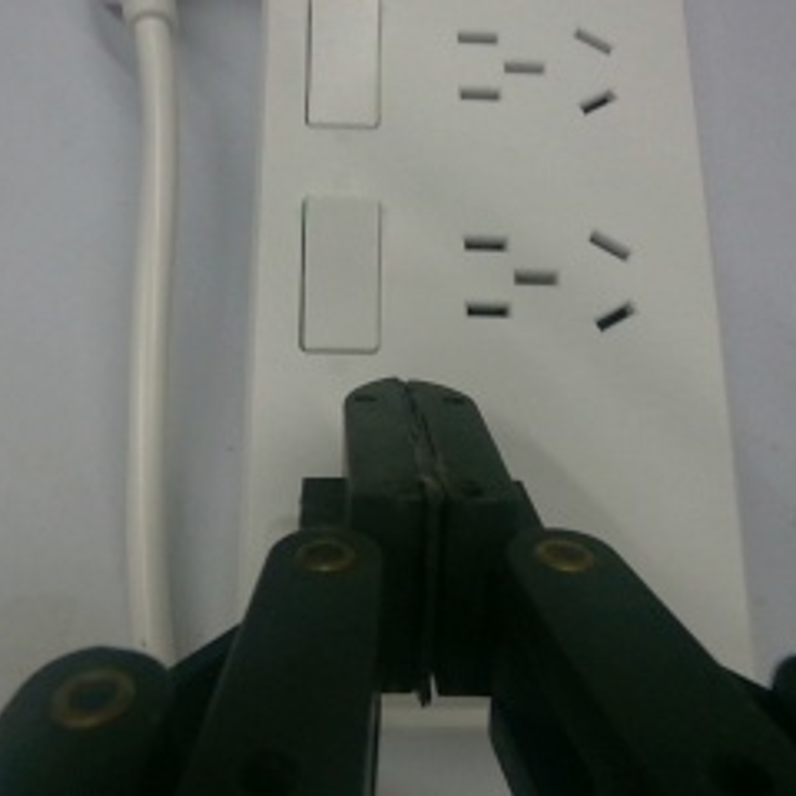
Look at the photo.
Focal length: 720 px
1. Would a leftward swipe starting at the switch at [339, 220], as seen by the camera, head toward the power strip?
No.
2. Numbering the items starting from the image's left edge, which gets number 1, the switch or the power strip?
The switch.
